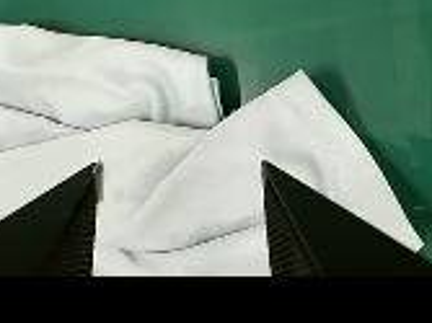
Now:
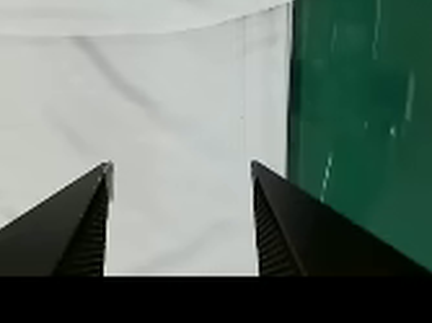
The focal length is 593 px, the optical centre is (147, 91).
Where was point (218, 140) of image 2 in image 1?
[297, 147]
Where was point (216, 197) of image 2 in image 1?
hidden
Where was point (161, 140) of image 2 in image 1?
[244, 152]
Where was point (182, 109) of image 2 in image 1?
[261, 120]
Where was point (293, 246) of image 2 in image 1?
on the gripper
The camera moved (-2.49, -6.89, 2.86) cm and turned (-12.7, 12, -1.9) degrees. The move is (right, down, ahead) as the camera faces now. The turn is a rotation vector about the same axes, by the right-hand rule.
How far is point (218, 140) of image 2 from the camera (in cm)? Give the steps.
Match in image 1: (297, 147)
Lens distortion: small
With the camera's turn undone = (297, 147) rotated by (12.7, -12, 1.9) degrees = (170, 18)
Parallax in y = 18 - 140 = -122 px
Pixels from centre = 18 - 91 = -73 px
Depth = (focal length × move down - pixels from centre × move ahead) / parallax = (593 × (-6.89) - (-73) × 2.86) / (-122) = (-4085.77 - (-208.78)) / (-122) = -3876.99 / (-122) = 31.8 cm
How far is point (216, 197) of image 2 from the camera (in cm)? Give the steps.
Match in image 1: hidden, so can't triangulate
Depth ≈ 32.5 cm
